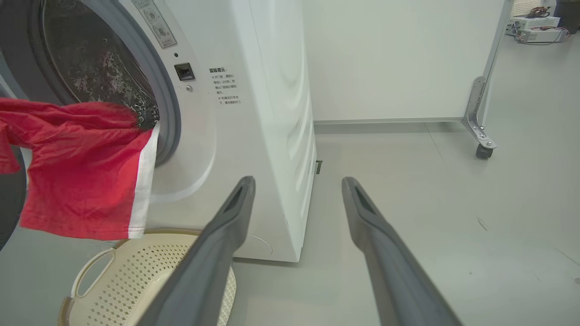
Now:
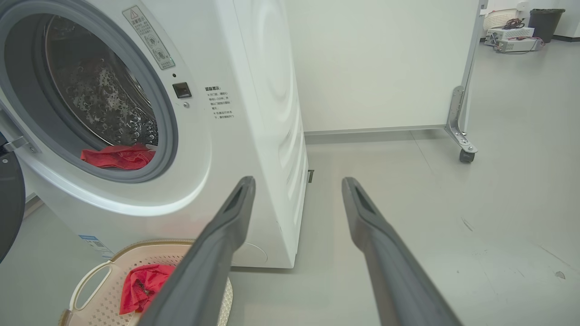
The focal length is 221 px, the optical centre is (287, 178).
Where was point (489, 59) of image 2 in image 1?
[510, 49]
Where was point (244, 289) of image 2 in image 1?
[247, 281]
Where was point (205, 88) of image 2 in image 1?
[210, 70]
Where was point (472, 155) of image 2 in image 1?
[490, 150]
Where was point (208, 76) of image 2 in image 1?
[213, 57]
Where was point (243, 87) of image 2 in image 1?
[251, 69]
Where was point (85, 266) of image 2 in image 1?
[90, 251]
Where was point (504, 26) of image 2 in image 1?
[527, 15]
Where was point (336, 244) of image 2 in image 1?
[343, 238]
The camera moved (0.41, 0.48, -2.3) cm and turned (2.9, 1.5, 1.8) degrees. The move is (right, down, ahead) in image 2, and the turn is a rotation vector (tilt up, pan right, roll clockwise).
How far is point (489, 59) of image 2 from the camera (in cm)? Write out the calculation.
In image 1: (510, 49)
Lens distortion: too large to triangulate
Depth by eye ≈ 170.1 cm
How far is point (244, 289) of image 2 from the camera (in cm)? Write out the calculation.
In image 1: (247, 281)
Lens distortion: small
With the camera's turn undone = (247, 281) rotated by (-2.9, -1.5, -1.8) degrees = (243, 297)
Shift in y = 297 − 289 = 8 px, too small to triangulate
Depth by eye ≈ 54.0 cm
